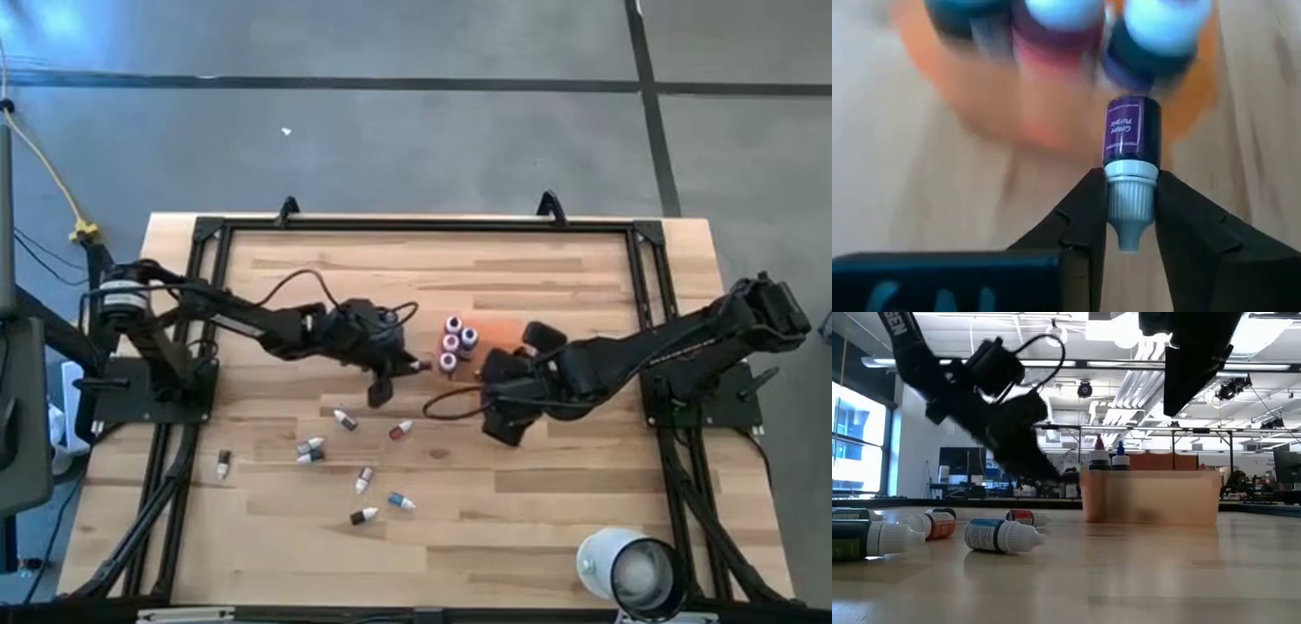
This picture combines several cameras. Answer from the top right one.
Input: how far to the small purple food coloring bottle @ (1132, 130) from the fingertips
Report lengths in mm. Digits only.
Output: 21
